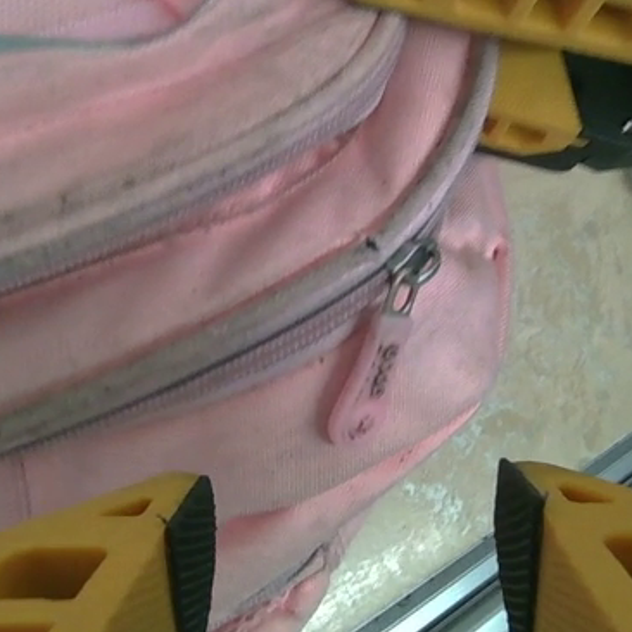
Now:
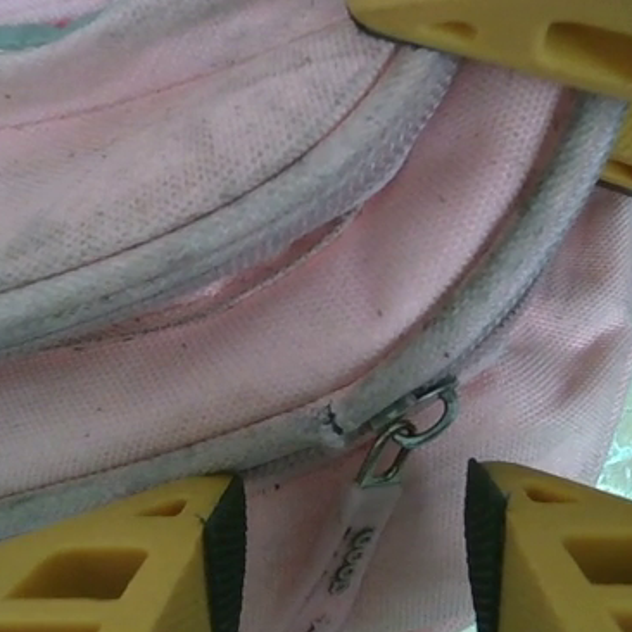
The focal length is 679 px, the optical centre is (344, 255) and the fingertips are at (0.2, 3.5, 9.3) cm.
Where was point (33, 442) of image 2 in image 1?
[150, 307]
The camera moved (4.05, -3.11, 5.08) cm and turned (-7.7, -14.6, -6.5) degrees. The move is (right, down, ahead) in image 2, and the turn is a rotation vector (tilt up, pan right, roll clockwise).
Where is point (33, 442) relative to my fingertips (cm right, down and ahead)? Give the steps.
Match in image 1: (150, 307)
Lens distortion: small
Without the rotation = (150, 307) rotated by (7.7, 14.6, 6.5) degrees = (329, 203)
Disparity in x = 329 - 33 = 296 px
Pixels from centre = 329 - 344 = -15 px
Depth = (focal length · move right - pixels from centre · move ahead) / disparity = (679 · 4.05 - (-15) · 5.08) / 296 = (2749.95 - (-76.2)) / 296 = 2826.15 / 296 = 9.5 cm
Right of the camera = (x - centre x) · depth / focal length = (33 - 344) · 9.5 / 679 = -4.4 cm
Down from the camera = (y - centre y) · depth / focal length = (442 - 255) · 9.5 / 679 = 2.6 cm
Offset = (right, down, depth) - fingertips = (-4.4, 2.6, 9.5) - (0.2, 3.5, 9.3) = (-4.6, -0.9, 0.2) cm
Between the fingers? maybe
